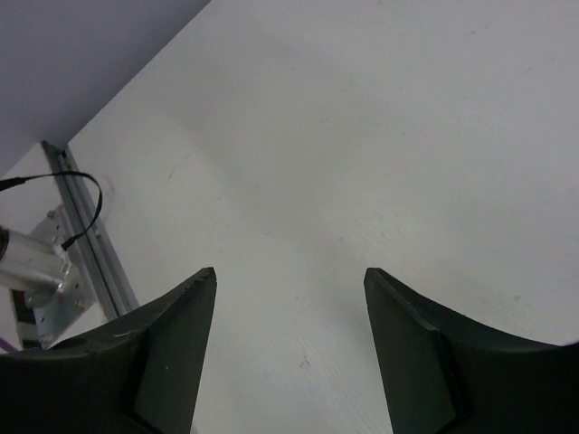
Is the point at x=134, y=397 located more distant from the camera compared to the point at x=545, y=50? nope
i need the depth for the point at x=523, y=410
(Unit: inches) about 2.1 inches
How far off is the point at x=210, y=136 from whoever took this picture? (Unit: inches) about 18.0 inches
